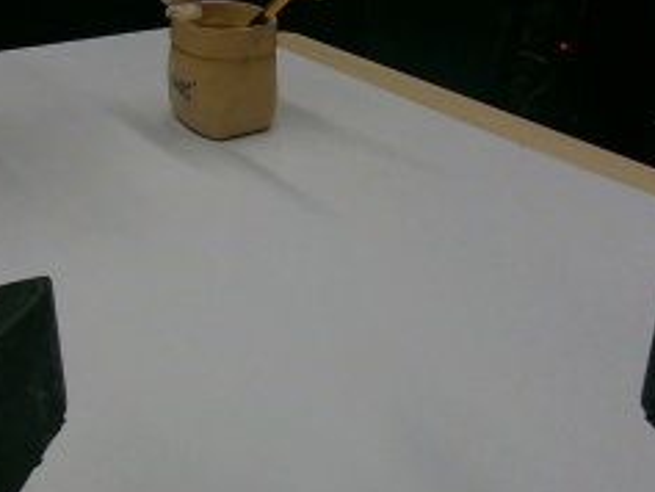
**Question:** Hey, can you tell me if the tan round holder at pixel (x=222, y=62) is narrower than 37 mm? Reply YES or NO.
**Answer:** NO.

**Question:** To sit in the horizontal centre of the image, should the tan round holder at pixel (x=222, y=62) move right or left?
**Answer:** Right.

